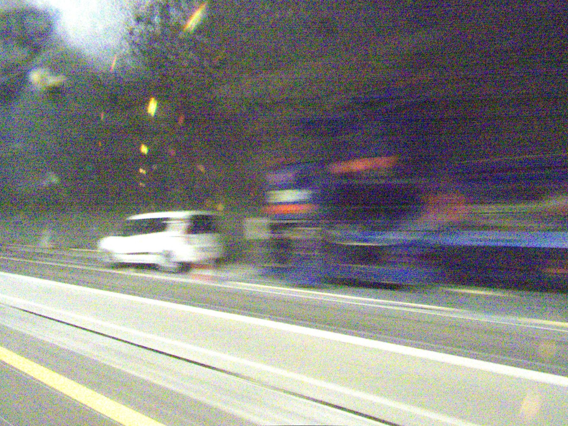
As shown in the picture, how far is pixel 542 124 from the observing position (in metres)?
7.70

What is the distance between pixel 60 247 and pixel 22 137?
5993mm

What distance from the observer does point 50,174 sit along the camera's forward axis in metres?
21.1

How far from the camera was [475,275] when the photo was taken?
7.83m

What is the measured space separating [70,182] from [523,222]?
21743 mm

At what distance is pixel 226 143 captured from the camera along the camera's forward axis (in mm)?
12862

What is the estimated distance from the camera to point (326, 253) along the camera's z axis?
855 centimetres

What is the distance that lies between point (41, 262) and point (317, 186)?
11.5 meters

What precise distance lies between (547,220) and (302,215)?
492 centimetres

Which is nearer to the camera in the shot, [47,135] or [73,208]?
[47,135]

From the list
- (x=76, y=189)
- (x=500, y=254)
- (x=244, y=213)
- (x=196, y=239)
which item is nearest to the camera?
(x=500, y=254)

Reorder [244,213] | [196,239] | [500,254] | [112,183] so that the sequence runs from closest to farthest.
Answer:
[500,254] → [196,239] → [244,213] → [112,183]

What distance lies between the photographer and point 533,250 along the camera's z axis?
6.10m

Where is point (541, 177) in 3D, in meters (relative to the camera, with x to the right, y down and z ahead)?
(4.95, -0.66, 6.44)

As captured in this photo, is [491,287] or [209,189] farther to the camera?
[209,189]

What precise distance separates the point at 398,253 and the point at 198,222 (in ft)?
20.6

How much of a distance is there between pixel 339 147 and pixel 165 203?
33.3 ft

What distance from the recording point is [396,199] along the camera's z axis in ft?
29.6

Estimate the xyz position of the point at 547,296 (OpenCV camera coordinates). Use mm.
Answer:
(5315, 1611, 6700)

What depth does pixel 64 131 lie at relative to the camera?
56.8ft

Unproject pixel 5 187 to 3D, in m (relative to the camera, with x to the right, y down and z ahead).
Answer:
(-19.37, -1.68, 25.48)

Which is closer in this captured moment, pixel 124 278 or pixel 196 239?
pixel 124 278

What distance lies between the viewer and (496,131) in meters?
8.26
